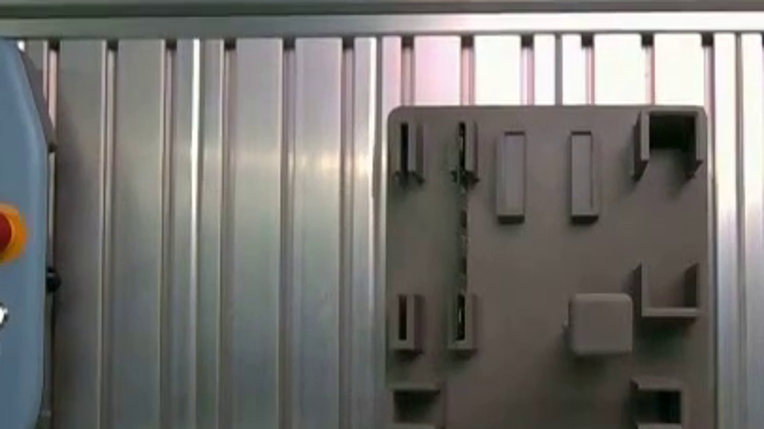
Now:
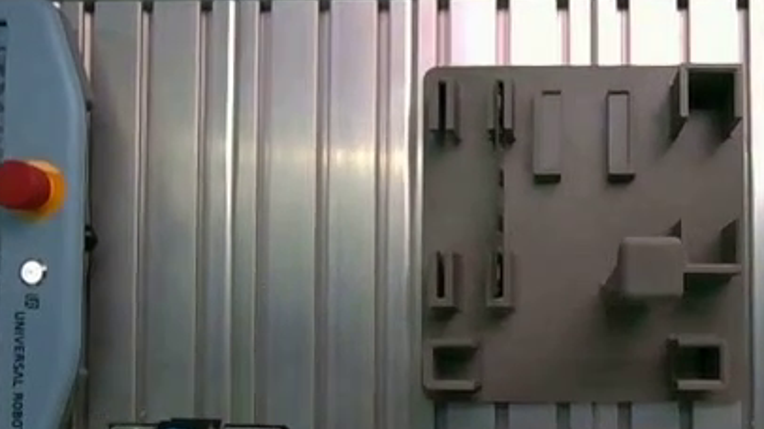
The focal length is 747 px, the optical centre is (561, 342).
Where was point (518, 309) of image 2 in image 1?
[480, 351]
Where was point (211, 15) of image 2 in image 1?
[176, 54]
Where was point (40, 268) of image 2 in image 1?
[1, 311]
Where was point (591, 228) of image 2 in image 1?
[555, 269]
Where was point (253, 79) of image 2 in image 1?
[217, 119]
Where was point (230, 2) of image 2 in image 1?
[195, 41]
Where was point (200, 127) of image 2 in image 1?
[165, 166]
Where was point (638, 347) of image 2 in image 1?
[602, 387]
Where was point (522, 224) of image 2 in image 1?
[485, 265]
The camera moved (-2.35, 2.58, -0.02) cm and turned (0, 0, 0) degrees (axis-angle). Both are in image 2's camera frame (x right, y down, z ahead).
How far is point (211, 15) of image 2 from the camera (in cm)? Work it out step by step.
Match in image 1: (176, 54)
Lens distortion: small
Corrected for the turn = (176, 54) rotated by (0, 0, 0) degrees = (176, 54)
Parallax in y = 54 - 15 = 39 px
Pixels from centre = 54 - 342 = -288 px
Depth = (focal length × move down - pixels from centre × move ahead) / parallax = (747 × 2.58 - (-288) × (-0.02)) / 39 = (1927.26 - 5.76) / 39 = 1921.5 / 39 = 49.3 cm
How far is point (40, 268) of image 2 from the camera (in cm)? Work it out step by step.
Match in image 1: (1, 311)
Lens distortion: too large to triangulate
Estimated depth ≈ 44.3 cm
